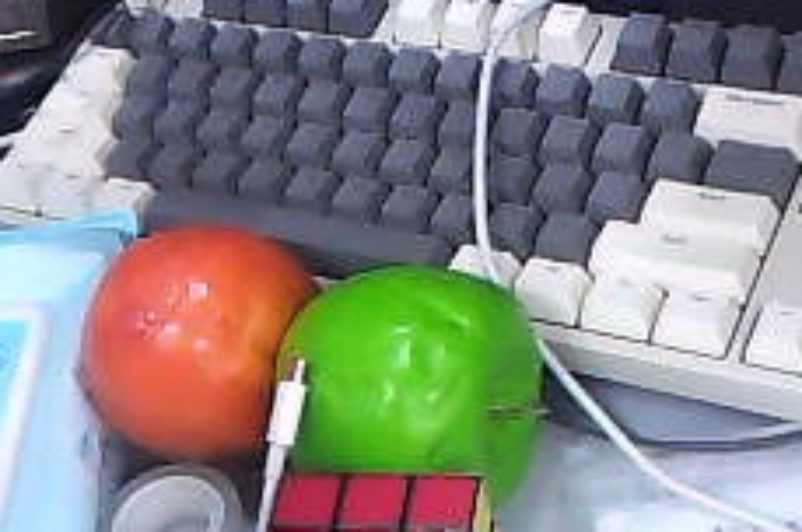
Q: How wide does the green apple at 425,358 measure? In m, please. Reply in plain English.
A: Around 0.076 m, I'd say.
